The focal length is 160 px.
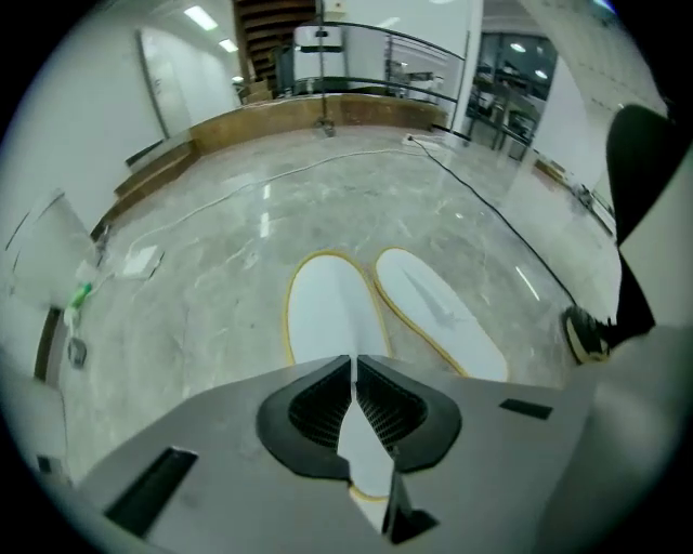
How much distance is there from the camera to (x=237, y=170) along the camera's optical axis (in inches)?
22.34

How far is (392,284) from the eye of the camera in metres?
0.245

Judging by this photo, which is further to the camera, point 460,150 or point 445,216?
point 460,150

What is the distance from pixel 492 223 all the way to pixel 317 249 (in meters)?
0.489

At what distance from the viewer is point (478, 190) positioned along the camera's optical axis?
0.493 metres

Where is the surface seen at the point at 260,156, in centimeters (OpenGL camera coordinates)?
(-46.4, 61.7, -66.8)

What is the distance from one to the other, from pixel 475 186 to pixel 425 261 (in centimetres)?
54.8

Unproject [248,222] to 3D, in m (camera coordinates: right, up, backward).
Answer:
(-0.244, 0.128, -0.344)

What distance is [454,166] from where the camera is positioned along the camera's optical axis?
2.085ft

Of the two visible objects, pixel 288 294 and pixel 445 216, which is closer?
pixel 288 294

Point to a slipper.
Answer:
(331, 315)

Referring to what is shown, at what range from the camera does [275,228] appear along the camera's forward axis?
1.077 ft

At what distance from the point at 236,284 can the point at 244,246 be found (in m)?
0.093

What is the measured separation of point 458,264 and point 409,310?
154mm

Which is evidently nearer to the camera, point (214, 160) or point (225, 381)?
point (225, 381)

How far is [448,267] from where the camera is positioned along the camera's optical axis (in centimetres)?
27.8

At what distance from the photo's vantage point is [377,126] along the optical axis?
48.43 inches

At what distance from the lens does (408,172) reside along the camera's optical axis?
0.521 meters
